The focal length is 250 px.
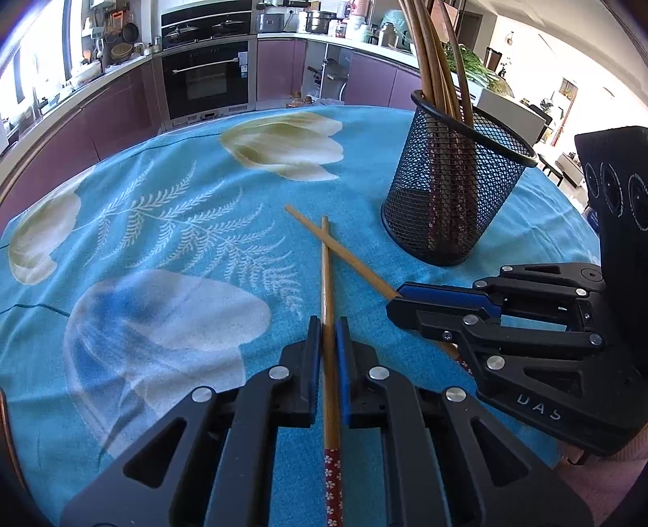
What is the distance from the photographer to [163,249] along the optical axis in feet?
0.460

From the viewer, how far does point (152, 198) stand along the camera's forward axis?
16.2 cm

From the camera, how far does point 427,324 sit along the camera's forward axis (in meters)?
0.107

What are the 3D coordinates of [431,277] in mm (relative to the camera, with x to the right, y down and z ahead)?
(69, 10, 155)

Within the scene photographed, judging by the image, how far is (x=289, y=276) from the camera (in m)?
0.143

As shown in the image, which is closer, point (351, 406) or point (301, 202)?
point (351, 406)

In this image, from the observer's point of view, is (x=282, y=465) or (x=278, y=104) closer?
(x=282, y=465)

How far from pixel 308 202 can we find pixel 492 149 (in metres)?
0.131

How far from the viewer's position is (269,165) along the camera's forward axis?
0.205m

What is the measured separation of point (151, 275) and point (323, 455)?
14.1 centimetres

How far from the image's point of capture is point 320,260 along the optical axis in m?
0.153

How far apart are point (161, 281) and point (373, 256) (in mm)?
135

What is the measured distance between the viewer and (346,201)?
189 millimetres

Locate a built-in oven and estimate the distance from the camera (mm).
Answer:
[206,77], 1497 mm

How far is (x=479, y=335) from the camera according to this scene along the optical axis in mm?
82

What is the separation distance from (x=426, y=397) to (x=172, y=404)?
0.374 ft

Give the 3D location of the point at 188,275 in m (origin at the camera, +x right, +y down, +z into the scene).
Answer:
(-0.084, 0.008, 0.134)

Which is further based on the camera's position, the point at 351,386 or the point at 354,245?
the point at 354,245
